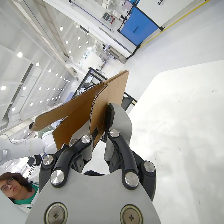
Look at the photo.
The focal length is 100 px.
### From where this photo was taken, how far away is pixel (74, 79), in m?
5.846 m

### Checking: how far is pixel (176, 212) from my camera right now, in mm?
254 mm

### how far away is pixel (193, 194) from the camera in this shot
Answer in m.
0.252 m

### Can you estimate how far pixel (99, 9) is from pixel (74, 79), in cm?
366.2 cm

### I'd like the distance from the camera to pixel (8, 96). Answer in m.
3.416 m

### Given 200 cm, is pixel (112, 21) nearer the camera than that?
no

